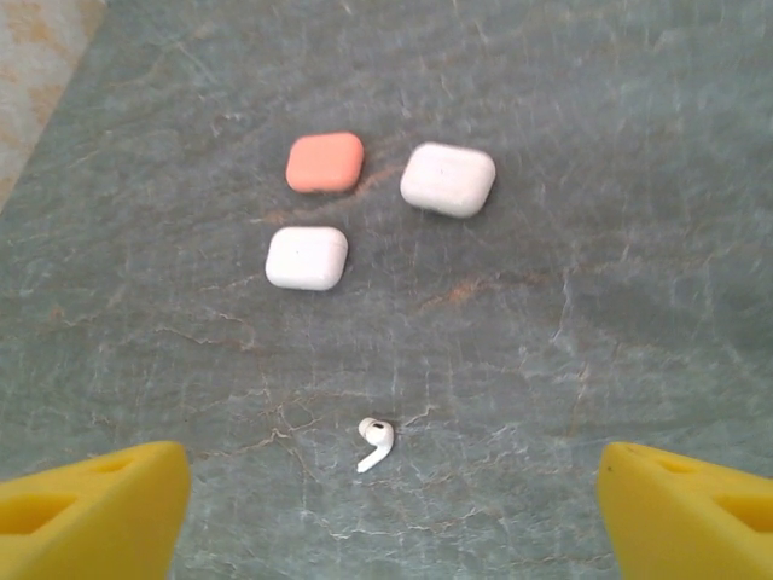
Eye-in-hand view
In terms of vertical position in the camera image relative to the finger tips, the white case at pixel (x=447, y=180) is further up.
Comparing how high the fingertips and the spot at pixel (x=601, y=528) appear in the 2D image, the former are higher.
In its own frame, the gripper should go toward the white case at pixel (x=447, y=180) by 1.4 inches to the right and 0.1 inches up.
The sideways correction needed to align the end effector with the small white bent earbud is 0.3 inches to the left.
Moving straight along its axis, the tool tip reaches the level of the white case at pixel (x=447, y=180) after 9.1 inches.
